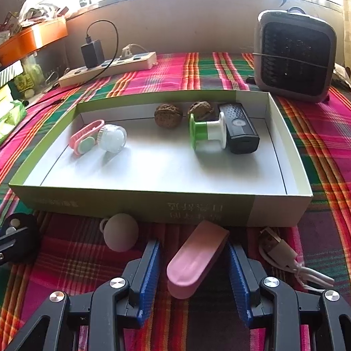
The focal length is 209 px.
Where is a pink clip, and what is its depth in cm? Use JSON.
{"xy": [195, 258], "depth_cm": 10.4}
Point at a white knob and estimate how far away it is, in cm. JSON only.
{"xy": [121, 236], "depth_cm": 12.1}
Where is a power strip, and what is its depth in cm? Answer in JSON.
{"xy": [134, 65], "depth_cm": 37.8}
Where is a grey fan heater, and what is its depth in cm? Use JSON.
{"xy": [295, 55], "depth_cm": 20.5}
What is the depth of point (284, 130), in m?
0.16
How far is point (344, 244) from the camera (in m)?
0.12
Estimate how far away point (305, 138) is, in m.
0.20
